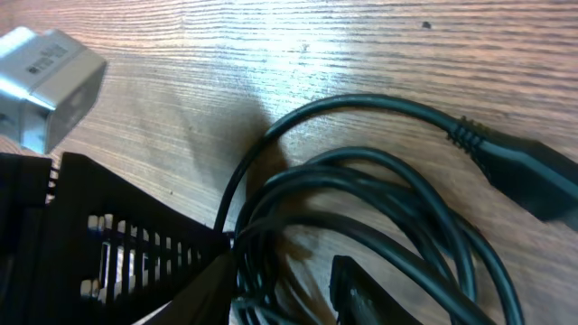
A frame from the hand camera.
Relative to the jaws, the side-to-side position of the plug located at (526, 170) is eight centimetres to the right.
